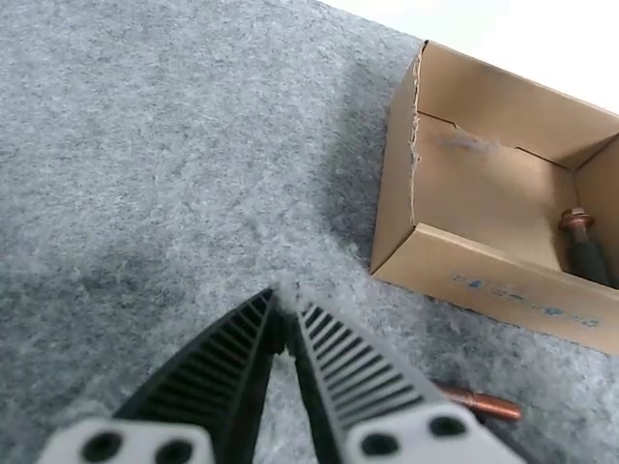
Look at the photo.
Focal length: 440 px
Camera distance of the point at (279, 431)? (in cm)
17.9 centimetres
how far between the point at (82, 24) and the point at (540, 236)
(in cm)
32.0 centimetres
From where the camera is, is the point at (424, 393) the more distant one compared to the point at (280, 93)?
No
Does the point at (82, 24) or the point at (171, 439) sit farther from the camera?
The point at (82, 24)
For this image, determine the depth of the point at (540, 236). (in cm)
28.0 centimetres
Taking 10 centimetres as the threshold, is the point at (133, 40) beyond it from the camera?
Yes
